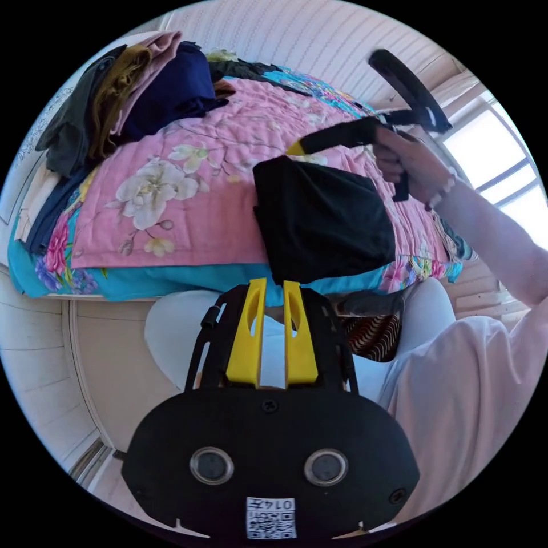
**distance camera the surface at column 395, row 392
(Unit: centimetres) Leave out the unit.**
17.7

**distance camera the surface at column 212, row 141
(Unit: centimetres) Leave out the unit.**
22.3

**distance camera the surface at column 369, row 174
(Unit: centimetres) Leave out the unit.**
38.4

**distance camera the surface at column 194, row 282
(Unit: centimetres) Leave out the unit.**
22.7

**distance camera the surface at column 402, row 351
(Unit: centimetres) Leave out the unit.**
31.1

